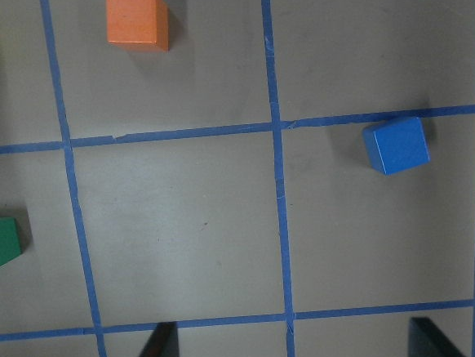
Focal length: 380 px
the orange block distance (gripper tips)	0.34 meters
